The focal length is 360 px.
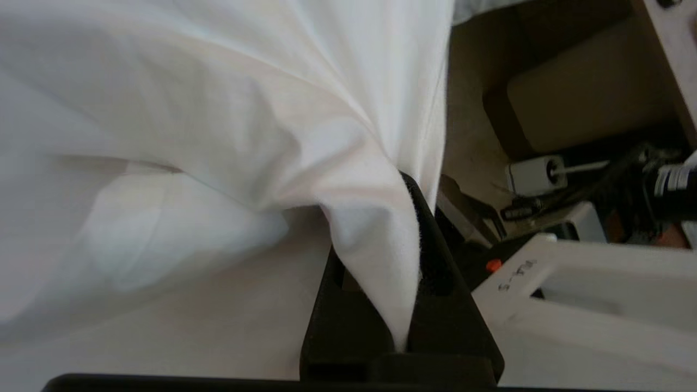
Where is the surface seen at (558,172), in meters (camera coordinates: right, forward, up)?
(0.636, 1.079, 0.087)

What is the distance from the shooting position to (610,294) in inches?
13.34

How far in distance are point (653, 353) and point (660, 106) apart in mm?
725

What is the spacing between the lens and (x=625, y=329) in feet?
0.885

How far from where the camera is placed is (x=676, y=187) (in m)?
0.498

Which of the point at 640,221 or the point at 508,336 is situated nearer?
the point at 508,336

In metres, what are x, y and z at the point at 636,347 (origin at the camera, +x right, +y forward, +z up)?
(0.205, 0.253, -0.105)

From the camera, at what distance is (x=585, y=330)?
11.22 inches

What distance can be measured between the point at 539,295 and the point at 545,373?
117 millimetres

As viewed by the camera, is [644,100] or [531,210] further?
[644,100]

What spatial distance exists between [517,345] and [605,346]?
2.60 inches

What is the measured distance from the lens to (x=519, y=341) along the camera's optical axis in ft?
1.018

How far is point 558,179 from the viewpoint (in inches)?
42.64

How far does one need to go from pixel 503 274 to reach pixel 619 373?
167 mm

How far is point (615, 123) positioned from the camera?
2.752 feet

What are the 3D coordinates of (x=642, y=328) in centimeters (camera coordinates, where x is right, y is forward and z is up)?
(21.9, 26.4, -9.5)

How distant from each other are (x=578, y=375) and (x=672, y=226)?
0.424 metres

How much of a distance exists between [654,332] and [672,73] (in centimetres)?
61.0

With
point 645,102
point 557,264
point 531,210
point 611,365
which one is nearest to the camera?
point 611,365

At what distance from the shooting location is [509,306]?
351 millimetres

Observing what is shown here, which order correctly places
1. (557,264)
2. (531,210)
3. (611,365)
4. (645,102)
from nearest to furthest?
(611,365)
(557,264)
(531,210)
(645,102)

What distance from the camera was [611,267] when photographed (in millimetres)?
345

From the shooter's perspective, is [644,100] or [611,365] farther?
[644,100]
